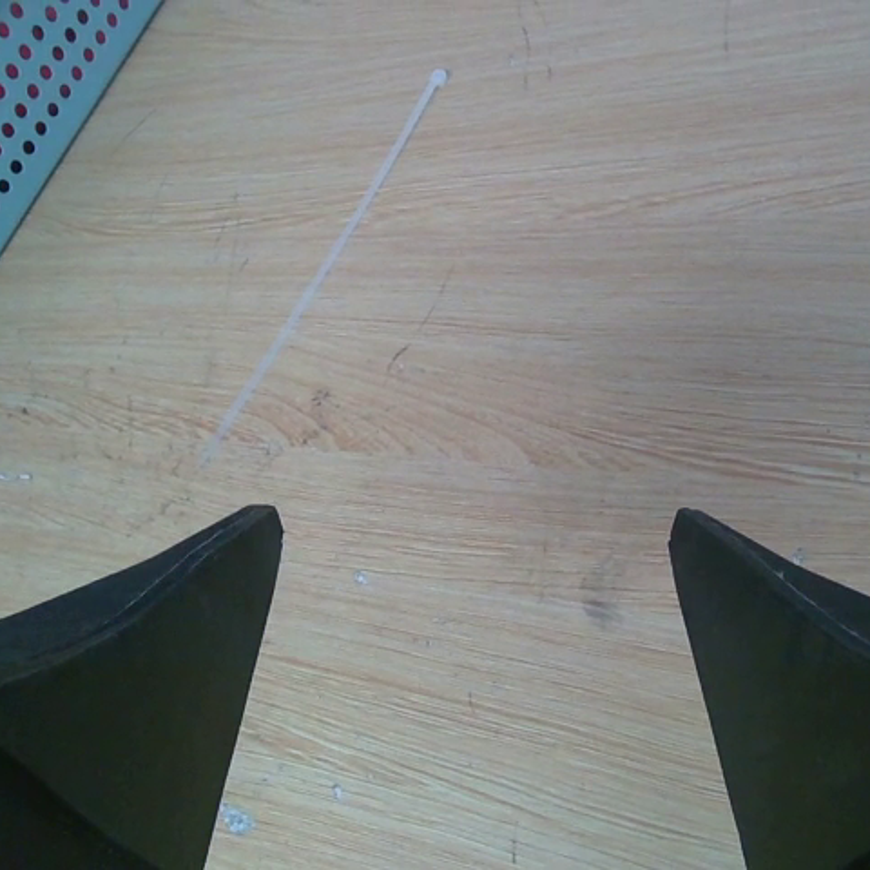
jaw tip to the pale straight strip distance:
320 mm.
